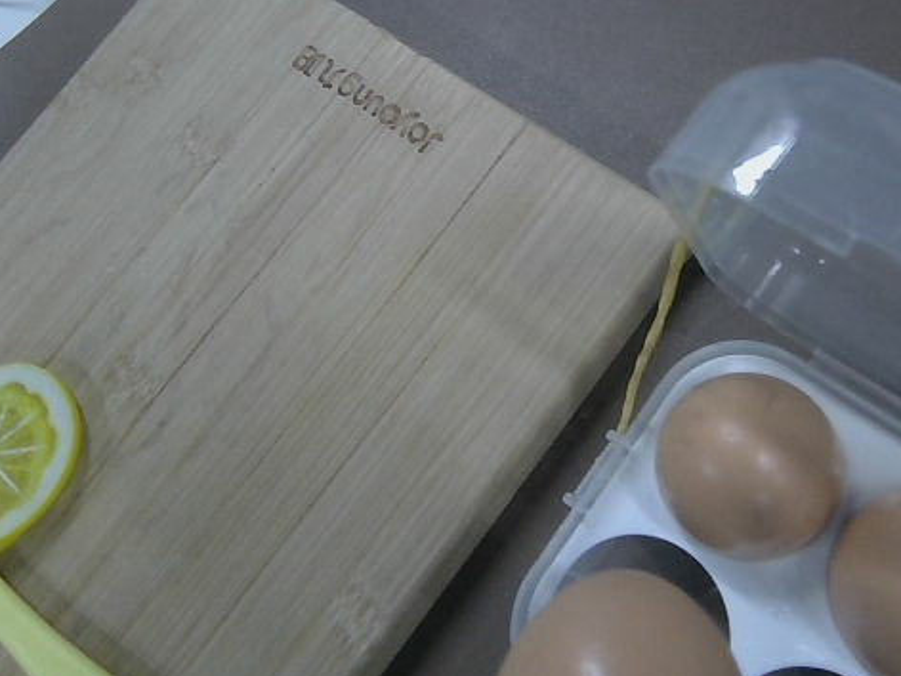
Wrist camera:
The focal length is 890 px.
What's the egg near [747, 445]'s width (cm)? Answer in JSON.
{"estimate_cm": 4.2}
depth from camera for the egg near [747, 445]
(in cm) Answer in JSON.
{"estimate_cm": 19.2}
